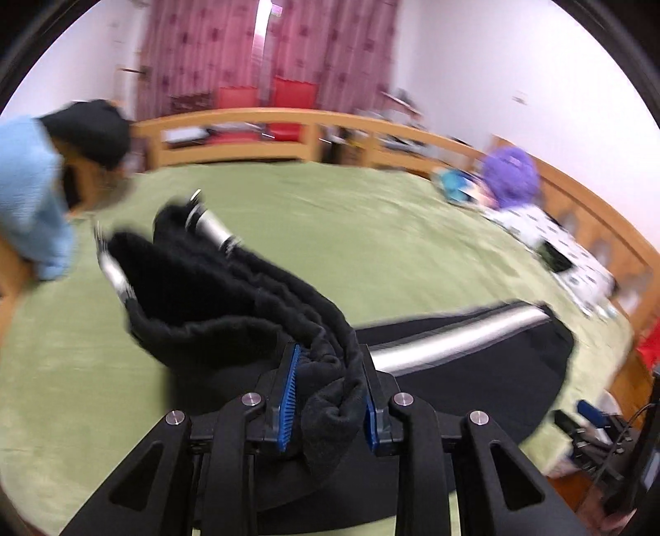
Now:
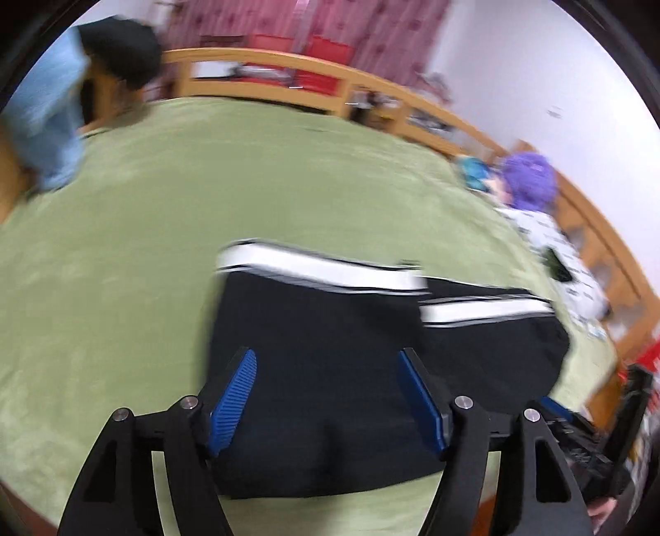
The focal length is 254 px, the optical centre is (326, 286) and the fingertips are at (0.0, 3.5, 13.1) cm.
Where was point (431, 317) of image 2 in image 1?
[407, 361]
